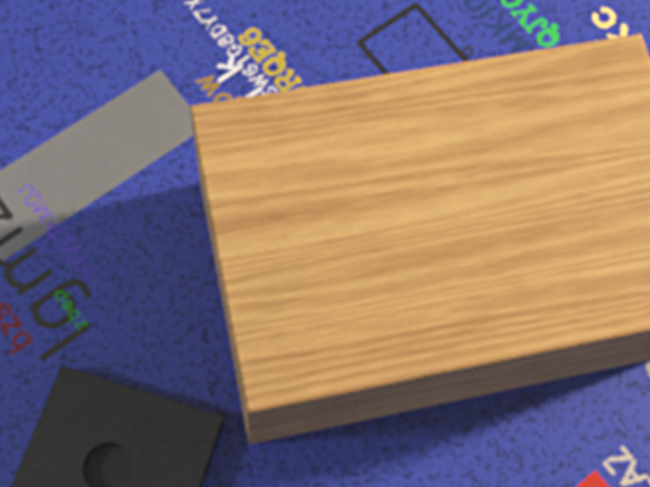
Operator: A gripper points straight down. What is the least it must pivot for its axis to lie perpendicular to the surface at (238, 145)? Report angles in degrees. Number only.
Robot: 0
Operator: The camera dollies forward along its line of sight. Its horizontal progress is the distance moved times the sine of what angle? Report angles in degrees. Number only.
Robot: 19
